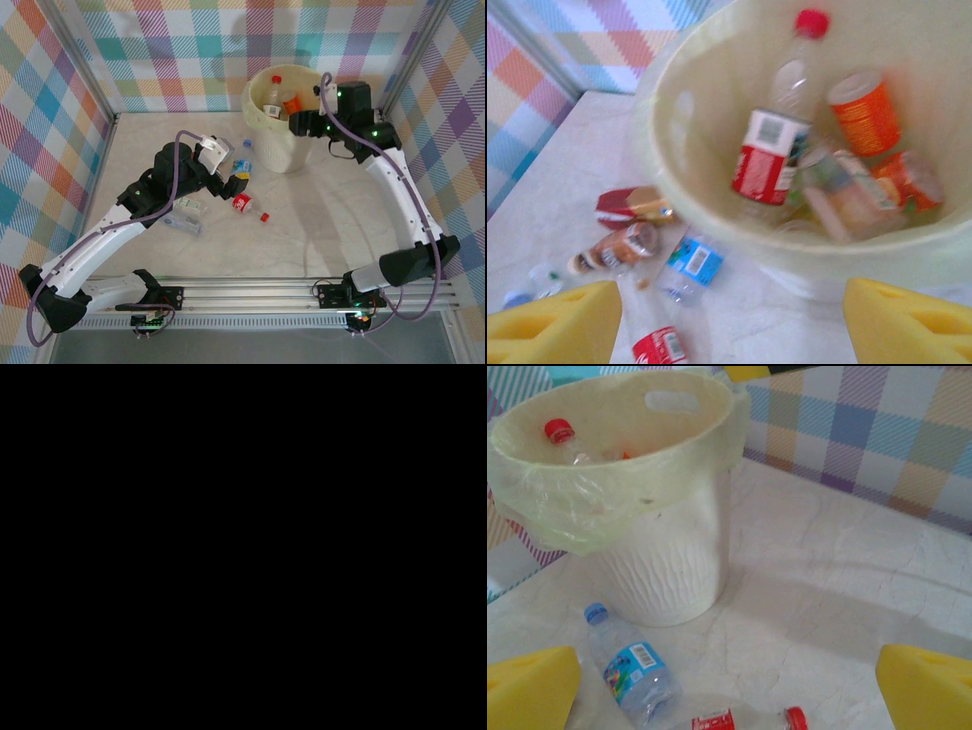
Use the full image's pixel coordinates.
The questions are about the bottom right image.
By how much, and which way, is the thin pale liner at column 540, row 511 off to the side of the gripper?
Something like 0.163 m to the left.
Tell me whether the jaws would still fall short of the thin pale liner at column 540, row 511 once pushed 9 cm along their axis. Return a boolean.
True
